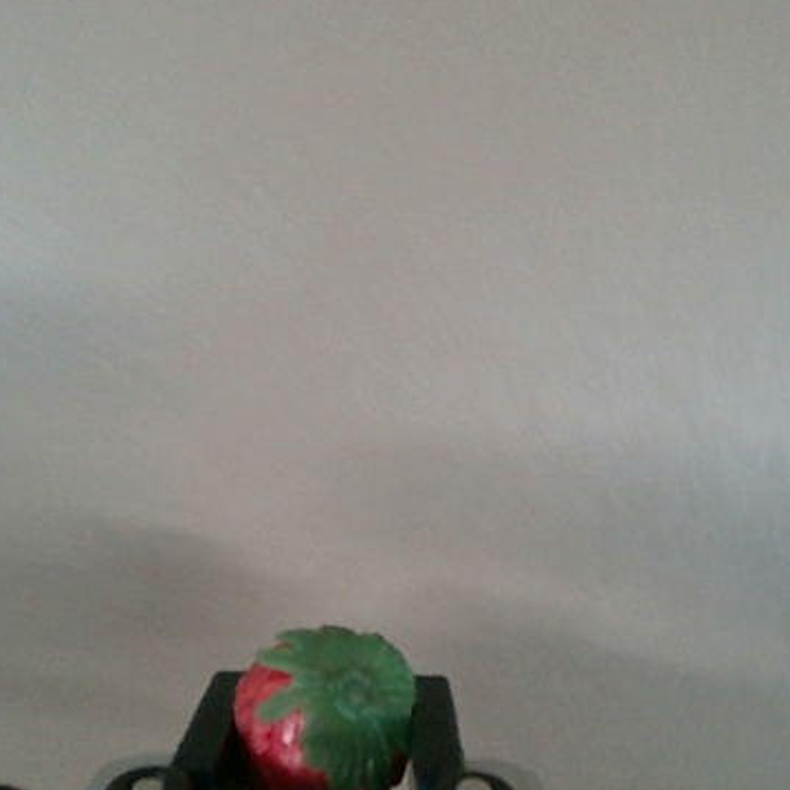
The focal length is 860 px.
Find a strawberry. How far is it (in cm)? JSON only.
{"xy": [322, 729], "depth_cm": 12.7}
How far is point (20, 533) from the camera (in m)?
0.22
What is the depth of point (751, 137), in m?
0.23
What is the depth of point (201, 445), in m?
0.22
